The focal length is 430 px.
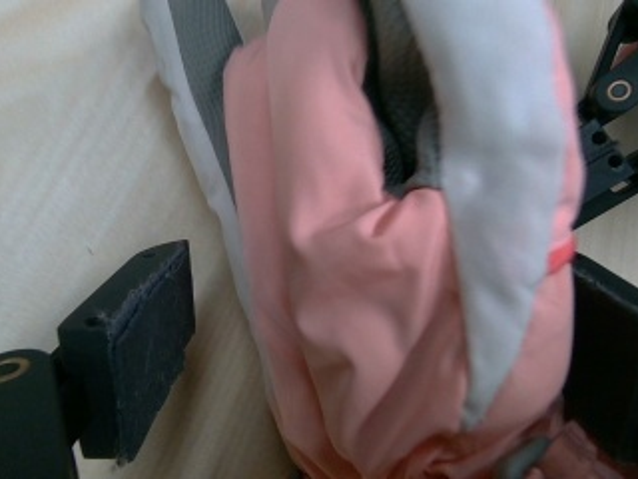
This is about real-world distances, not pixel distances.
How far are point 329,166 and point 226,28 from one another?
0.058 metres

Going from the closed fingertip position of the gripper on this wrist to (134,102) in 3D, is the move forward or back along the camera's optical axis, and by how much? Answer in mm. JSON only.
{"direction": "forward", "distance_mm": 19}

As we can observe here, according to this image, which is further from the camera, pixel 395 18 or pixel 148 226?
pixel 148 226

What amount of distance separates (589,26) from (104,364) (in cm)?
27.5

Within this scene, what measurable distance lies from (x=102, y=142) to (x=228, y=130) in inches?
2.50

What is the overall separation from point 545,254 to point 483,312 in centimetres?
1.3

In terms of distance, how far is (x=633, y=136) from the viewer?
21.3cm

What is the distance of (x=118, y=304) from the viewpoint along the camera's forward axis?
6.7 centimetres

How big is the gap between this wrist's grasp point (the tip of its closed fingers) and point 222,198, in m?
0.039

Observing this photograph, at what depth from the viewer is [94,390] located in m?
0.064

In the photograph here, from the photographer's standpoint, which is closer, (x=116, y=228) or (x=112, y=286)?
(x=112, y=286)

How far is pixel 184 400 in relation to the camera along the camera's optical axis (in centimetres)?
11.2

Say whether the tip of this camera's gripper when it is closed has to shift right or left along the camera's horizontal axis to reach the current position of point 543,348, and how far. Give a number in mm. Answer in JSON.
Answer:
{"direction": "right", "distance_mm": 24}

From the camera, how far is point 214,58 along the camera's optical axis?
0.103 meters

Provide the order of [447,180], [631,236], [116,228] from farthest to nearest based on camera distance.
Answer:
1. [631,236]
2. [116,228]
3. [447,180]

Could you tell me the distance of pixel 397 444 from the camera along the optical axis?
3.06 inches

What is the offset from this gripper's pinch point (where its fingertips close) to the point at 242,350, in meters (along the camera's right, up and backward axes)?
(-0.031, -0.024, -0.008)

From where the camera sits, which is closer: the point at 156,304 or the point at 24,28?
the point at 156,304

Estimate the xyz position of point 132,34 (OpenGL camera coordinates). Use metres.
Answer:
(-0.061, 0.067, -0.139)

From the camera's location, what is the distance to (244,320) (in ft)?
0.404

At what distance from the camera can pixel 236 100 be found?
0.263 feet

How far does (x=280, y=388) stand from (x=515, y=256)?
4.9cm

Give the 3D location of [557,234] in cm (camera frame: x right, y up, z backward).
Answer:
(3.8, 0.1, -7.0)

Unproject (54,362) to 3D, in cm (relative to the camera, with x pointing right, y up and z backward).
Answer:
(-4.0, -1.9, -6.4)

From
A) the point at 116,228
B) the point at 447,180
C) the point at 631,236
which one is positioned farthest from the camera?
the point at 631,236

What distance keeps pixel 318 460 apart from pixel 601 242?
0.517 ft

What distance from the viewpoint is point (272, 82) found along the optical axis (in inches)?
2.68
